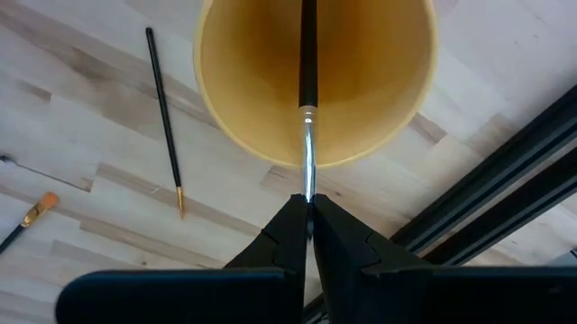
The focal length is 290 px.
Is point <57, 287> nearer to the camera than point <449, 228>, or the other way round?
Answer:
point <449, 228>
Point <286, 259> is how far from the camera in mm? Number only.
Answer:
61
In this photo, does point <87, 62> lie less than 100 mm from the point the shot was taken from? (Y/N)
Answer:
N.
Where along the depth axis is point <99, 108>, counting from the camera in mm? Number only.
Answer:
224
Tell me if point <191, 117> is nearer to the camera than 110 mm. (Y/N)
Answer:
N.
